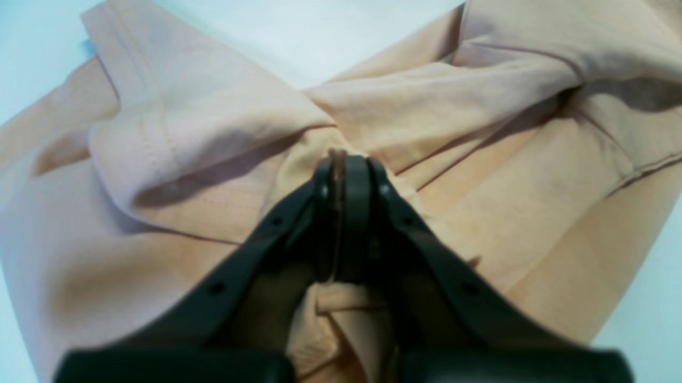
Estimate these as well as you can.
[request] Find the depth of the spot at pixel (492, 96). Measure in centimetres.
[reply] around 13.6 centimeters
